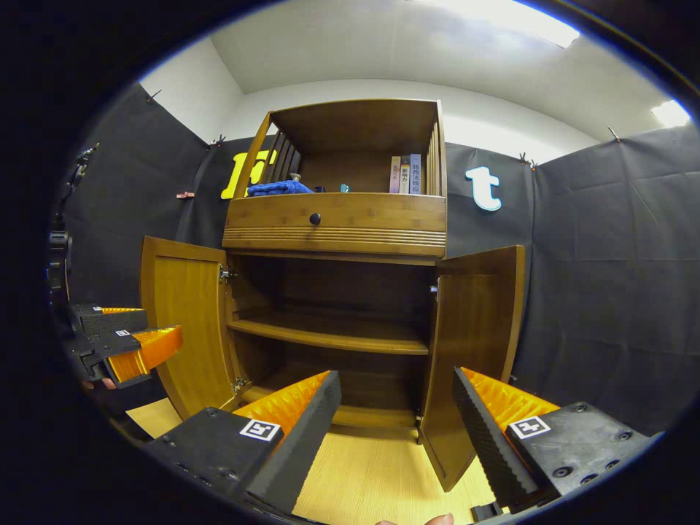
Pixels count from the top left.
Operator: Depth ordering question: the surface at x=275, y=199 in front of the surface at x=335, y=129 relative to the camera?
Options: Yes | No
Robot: Yes
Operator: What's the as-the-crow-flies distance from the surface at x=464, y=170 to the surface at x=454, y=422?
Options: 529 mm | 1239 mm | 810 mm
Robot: 1239 mm
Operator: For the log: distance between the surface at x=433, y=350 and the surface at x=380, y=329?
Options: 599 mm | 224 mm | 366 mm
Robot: 224 mm
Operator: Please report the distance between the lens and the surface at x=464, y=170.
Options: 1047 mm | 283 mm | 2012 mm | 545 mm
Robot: 1047 mm
